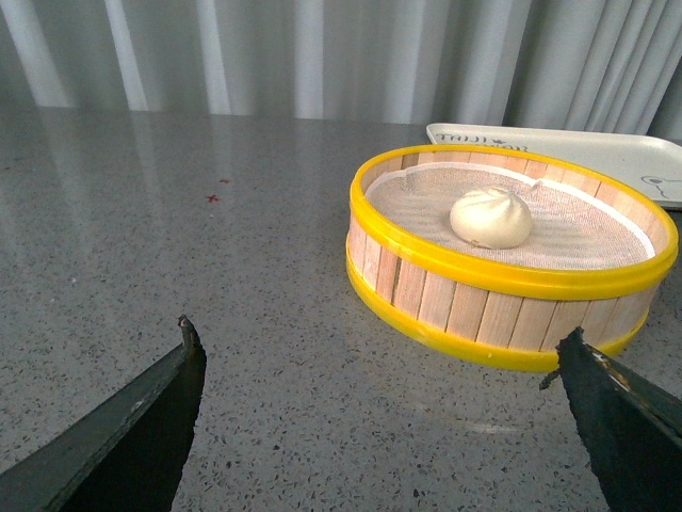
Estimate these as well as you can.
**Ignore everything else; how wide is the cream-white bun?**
2 inches

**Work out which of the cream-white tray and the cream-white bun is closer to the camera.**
the cream-white bun

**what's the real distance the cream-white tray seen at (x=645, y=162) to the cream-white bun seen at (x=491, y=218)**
19 inches

